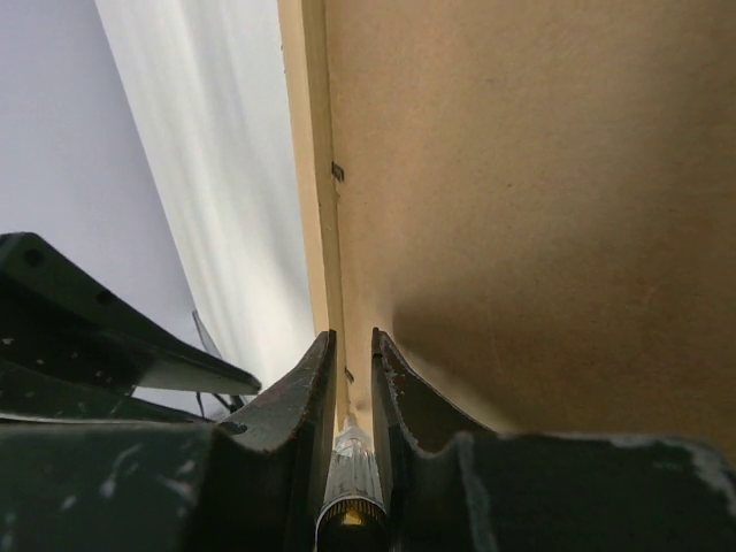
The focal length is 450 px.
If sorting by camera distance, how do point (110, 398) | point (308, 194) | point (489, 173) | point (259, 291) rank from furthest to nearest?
1. point (259, 291)
2. point (110, 398)
3. point (308, 194)
4. point (489, 173)

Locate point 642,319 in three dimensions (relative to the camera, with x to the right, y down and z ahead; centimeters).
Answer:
(4.6, 0.7, 7.4)

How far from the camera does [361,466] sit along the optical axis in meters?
0.100

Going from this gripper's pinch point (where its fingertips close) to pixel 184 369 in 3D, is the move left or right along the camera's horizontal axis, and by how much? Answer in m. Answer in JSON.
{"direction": "left", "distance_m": 0.083}

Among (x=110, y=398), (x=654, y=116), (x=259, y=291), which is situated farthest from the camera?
(x=259, y=291)

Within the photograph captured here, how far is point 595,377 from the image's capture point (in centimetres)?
8.6

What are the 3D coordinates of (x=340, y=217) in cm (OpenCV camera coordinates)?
(-0.9, -2.1, 15.7)

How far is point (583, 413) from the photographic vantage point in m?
0.092

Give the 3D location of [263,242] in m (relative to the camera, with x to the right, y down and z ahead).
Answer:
(-0.061, -0.022, 0.265)

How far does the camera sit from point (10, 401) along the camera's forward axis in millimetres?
168

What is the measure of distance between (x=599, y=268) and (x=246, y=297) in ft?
1.062

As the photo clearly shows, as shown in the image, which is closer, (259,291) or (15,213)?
(259,291)

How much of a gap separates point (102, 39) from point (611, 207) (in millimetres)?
742

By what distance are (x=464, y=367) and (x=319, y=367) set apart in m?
0.040

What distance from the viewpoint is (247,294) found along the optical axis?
0.361 meters

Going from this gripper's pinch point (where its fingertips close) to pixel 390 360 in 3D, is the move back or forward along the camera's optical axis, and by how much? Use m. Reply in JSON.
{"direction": "back", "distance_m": 0.028}

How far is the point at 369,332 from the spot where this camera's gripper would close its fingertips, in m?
0.020

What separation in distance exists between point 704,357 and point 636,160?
3.2cm

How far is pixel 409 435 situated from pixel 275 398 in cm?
3.2

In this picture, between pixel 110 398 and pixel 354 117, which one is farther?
pixel 110 398

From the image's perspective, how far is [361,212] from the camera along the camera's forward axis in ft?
0.468

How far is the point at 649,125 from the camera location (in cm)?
6.1

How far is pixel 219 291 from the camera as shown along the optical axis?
486 mm

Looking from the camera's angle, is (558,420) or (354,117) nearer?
(558,420)

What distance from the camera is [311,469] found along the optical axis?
7.3 centimetres

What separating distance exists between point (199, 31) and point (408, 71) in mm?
178

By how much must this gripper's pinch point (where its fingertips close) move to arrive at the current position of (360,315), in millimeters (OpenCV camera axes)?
(1, -7, 21)
